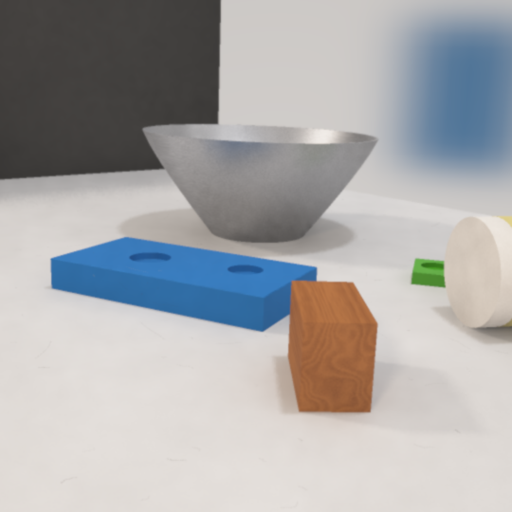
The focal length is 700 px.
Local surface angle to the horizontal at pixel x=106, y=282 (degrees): 90
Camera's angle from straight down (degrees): 76
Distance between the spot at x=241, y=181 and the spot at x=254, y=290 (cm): 17.9
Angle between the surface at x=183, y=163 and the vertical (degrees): 31
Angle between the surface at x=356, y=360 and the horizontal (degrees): 90
